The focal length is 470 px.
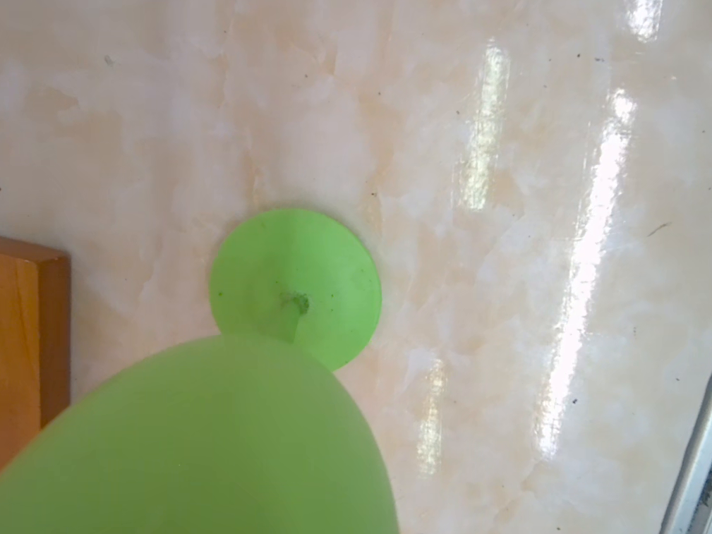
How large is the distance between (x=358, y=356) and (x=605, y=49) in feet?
0.52

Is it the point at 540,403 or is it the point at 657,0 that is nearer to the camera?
the point at 657,0

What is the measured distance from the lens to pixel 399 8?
188mm

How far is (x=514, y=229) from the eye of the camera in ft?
0.66

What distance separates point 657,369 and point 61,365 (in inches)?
11.10

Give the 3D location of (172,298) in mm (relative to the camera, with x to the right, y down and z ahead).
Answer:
(-84, 15, 230)

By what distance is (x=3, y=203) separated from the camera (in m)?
0.23

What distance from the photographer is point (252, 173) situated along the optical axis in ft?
0.69

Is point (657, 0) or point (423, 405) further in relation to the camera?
point (423, 405)

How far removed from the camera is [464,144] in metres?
0.20

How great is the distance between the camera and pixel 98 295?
0.771ft

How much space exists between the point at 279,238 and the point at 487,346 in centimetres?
10.4

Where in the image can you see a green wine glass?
(178,516)

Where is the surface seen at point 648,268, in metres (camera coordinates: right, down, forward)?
(0.127, 0.001, 0.195)

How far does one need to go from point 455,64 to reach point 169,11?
0.377ft

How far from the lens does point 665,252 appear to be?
0.631ft

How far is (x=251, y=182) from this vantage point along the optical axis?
0.696 feet
